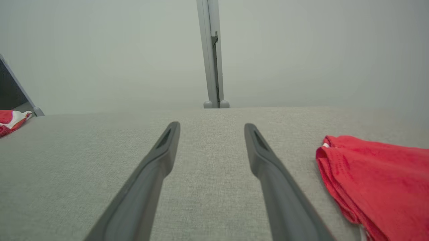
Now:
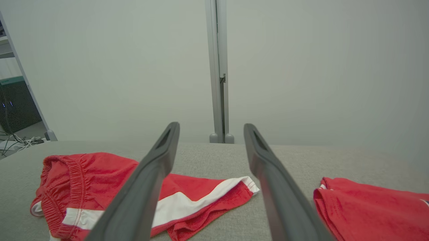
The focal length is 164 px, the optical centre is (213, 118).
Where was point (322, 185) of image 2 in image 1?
[325, 144]
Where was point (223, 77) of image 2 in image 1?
[215, 36]
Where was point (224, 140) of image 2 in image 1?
[218, 106]
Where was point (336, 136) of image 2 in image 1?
[336, 99]
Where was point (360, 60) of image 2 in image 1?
[368, 10]
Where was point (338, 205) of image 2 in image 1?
[345, 163]
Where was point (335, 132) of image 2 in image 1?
[336, 93]
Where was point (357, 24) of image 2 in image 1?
out of view
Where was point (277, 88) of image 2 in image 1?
[275, 46]
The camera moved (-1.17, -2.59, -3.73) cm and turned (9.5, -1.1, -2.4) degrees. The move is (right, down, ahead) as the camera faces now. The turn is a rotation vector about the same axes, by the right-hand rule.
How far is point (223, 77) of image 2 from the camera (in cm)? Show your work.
Match in image 1: (215, 36)
Lens distortion: small
With the camera's turn undone = (215, 36) rotated by (-9.5, 1.1, 2.4) degrees = (221, 68)
Disparity in y = 68 - 77 = -9 px, too small to triangulate
Depth ≈ 63.8 cm
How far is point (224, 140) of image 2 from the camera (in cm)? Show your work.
Match in image 1: (218, 106)
Lens distortion: small
With the camera's turn undone = (218, 106) rotated by (-9.5, 1.1, 2.4) degrees = (221, 134)
Disparity in y = 134 - 140 = -6 px, too small to triangulate
Depth ≈ 74.5 cm
